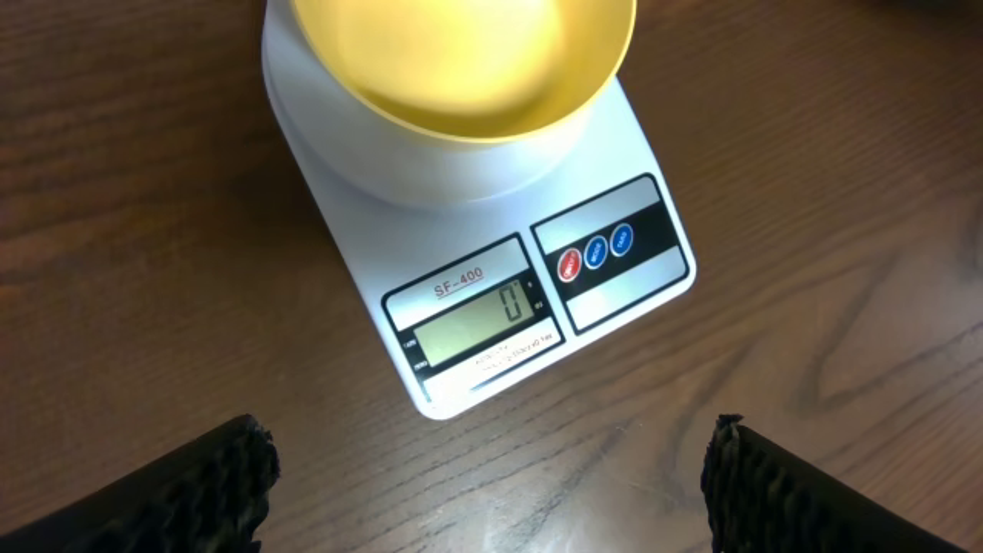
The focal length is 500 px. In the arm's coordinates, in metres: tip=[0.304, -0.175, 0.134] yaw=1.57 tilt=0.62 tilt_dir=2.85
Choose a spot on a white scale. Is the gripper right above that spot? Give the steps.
White scale: at (460, 208)
Where the gripper would land: (436, 390)
Gap right in the image ≈ 0.007 m
Gap up in the image ≈ 0.080 m
Image right, in the arm's axes = (cos(yaw), sin(yaw)) = (cos(1.57), sin(1.57)) = (0.001, 1.000)
Image up, in the arm's axes = (-sin(yaw), cos(yaw)) = (-1.000, 0.001)
Move = gap right · image right + gap up · image up = 0.007 · (0.001, 1.000) + 0.080 · (-1.000, 0.001) = (-0.080, 0.007) m
New position = tip + move = (0.304, -0.175) + (-0.080, 0.007) = (0.224, -0.168) m
Length of the move = √((-0.080)² + 0.007²) = 0.080 m
Lined up (within 0.02 m)? 0.080 ≥ 0.02, so no
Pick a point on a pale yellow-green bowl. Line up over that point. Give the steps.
Pale yellow-green bowl: at (460, 62)
Where the gripper would land: (436, 390)
Gap right in the image ≈ 0.003 m
Gap up in the image ≈ 0.134 m
Image right, in the arm's axes = (cos(yaw), sin(yaw)) = (cos(1.57), sin(1.57)) = (0.001, 1.000)
Image up, in the arm's axes = (-sin(yaw), cos(yaw)) = (-1.000, 0.001)
Move = gap right · image right + gap up · image up = 0.003 · (0.001, 1.000) + 0.134 · (-1.000, 0.001) = (-0.134, 0.003) m
New position = tip + move = (0.304, -0.175) + (-0.134, 0.003) = (0.170, -0.172) m
Length of the move = √((-0.134)² + 0.003²) = 0.134 m
Lined up already (within 0.02 m)? 0.134 ≥ 0.02, so no
